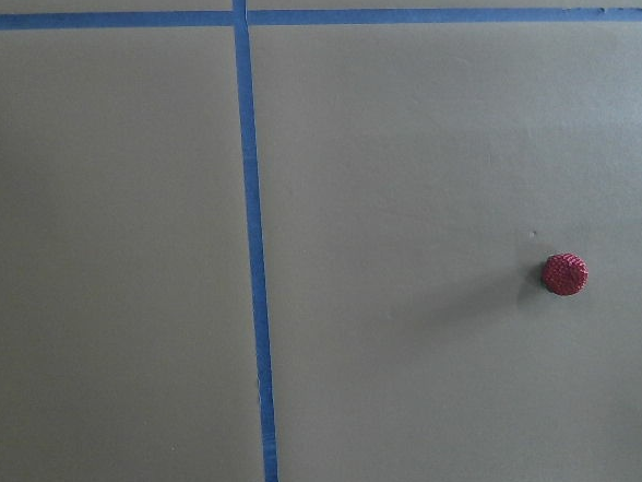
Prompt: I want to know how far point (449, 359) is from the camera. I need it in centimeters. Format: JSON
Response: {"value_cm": 37.3}

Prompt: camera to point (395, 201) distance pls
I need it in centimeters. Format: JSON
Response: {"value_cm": 35.9}

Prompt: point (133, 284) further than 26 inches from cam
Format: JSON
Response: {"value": false}

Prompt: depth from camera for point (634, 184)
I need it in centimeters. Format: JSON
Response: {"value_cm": 38.1}

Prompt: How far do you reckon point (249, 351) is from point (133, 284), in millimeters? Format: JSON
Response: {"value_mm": 90}

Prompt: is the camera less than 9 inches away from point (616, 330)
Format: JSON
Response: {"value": false}

